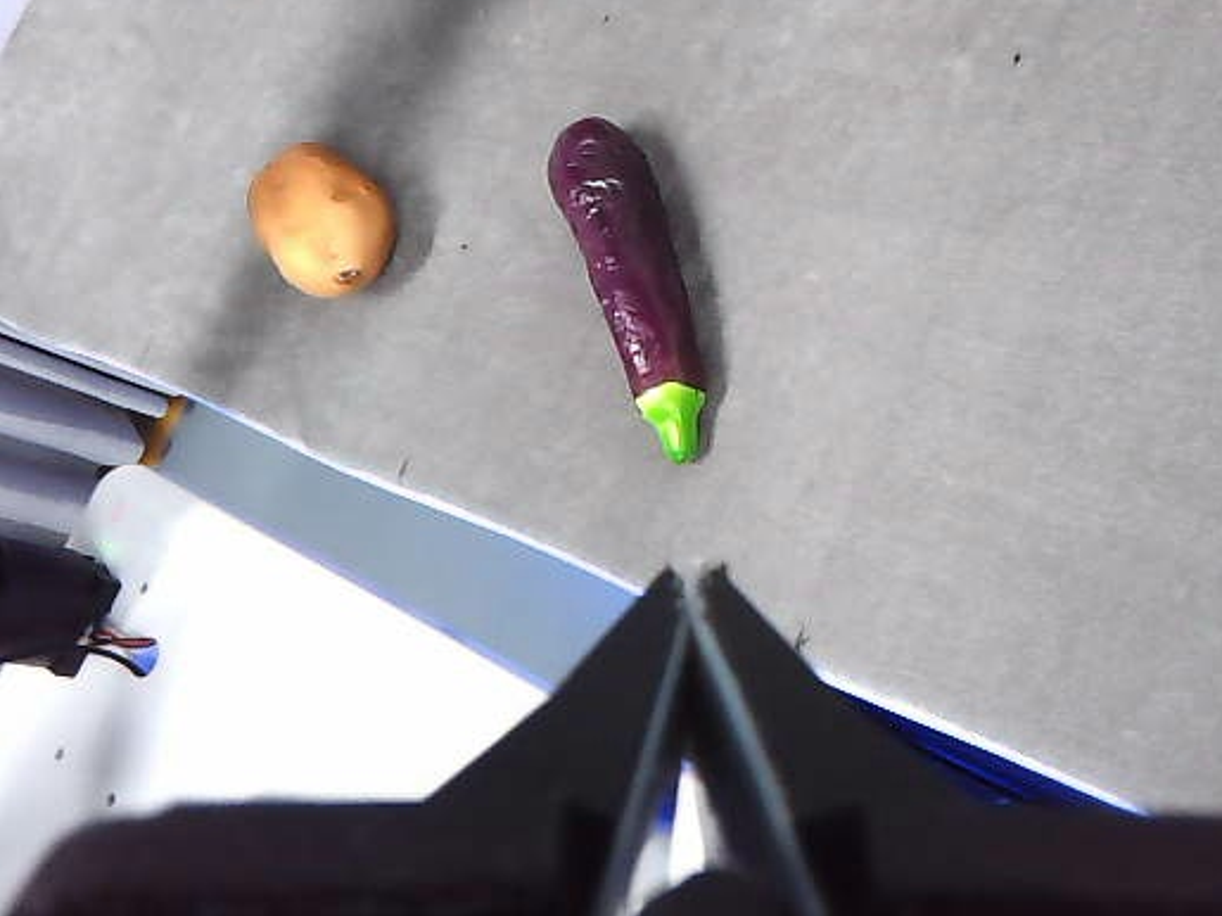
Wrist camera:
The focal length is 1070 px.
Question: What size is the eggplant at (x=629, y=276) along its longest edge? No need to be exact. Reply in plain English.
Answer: Roughly 15 cm.

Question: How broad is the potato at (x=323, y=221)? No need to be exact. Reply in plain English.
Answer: It's about 6 cm across.

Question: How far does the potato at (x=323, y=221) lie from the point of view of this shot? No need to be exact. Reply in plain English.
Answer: I'd estimate 51 cm.

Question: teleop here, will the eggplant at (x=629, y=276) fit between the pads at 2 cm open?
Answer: no

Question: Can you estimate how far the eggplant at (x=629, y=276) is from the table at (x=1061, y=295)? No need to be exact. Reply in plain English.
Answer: approx 17 cm

